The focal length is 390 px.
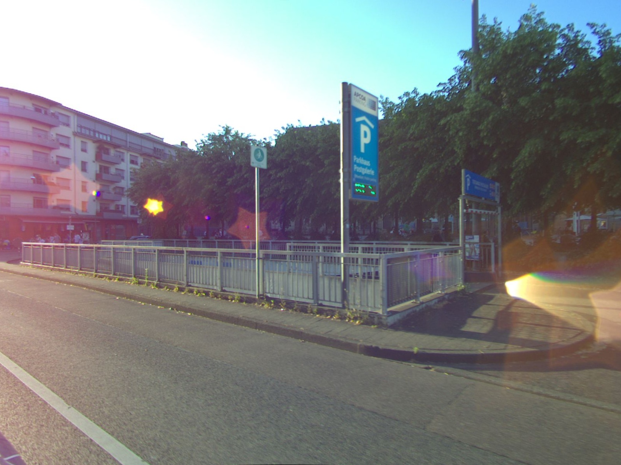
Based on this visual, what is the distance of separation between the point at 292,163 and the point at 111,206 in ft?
156

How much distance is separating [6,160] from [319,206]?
4190 cm

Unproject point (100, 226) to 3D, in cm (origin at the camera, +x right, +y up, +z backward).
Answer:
(-3172, 83, -5670)

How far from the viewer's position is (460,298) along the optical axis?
27.1ft

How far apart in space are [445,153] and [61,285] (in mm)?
14020

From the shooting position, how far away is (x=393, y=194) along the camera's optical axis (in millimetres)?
17246

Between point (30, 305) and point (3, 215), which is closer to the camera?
point (30, 305)

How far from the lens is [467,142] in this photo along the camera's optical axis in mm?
13401

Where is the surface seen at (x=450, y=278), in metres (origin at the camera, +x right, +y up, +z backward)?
(2.99, -0.97, -8.52)

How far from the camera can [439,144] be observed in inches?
587

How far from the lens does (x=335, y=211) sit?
23774 mm

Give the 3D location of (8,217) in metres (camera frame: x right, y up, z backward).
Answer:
(-35.14, 1.66, -42.93)

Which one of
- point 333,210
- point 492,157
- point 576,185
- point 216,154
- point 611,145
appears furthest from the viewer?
point 216,154

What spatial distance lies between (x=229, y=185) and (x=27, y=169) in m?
34.9

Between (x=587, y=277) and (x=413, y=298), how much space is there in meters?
5.70

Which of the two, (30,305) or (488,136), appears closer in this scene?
(30,305)

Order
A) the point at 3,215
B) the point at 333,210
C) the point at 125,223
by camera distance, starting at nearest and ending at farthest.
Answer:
1. the point at 333,210
2. the point at 3,215
3. the point at 125,223

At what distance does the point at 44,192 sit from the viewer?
4579 centimetres

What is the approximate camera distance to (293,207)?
21836 millimetres

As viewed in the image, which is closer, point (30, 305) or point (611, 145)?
point (30, 305)

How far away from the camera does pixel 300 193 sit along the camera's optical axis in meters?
21.7

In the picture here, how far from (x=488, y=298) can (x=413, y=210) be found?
899cm

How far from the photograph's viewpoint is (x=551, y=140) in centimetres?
1191
